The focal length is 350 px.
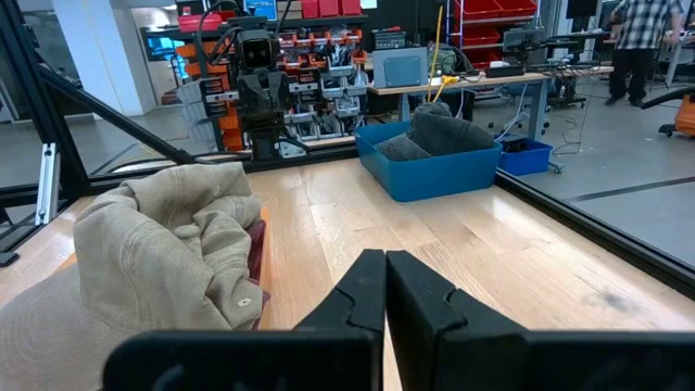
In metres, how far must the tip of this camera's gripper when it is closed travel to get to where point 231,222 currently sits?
0.195

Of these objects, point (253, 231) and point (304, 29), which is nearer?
point (253, 231)

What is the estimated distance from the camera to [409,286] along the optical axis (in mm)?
77

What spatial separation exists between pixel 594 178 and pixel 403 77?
159.4 centimetres

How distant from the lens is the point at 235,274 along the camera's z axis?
8.72 inches

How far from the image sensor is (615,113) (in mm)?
4108

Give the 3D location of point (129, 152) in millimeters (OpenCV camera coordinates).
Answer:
(-2241, -472, 3558)

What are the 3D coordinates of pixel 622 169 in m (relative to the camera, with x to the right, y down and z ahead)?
(2.063, -0.219, 2.632)

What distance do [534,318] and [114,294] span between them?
31.8cm

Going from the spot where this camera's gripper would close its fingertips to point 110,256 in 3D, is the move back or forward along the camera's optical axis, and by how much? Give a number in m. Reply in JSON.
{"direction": "forward", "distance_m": 0.092}

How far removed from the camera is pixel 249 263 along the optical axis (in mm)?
277

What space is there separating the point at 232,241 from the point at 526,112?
11.539ft

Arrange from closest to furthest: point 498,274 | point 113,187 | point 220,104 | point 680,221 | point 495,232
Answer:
point 498,274, point 495,232, point 220,104, point 113,187, point 680,221

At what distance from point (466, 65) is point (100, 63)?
162.41 inches

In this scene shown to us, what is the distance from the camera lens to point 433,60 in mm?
2111

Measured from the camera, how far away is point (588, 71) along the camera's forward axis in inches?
98.06

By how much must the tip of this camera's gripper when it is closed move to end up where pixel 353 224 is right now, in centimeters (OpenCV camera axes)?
(-0.5, 1.7, 37.9)

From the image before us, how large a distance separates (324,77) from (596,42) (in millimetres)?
3919

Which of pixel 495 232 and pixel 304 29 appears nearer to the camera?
pixel 495 232

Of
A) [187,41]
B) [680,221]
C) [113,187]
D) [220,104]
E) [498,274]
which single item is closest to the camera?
[498,274]

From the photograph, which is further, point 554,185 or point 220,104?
point 554,185

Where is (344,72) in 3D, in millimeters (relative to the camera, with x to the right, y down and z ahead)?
(-30, -768, 2131)

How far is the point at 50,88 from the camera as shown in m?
0.597

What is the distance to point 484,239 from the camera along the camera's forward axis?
1.399 feet

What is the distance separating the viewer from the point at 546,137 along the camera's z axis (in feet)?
11.192

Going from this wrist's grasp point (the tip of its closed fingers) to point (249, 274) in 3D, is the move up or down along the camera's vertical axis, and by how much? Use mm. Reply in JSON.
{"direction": "down", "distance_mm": 38}

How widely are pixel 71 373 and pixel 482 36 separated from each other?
4427mm
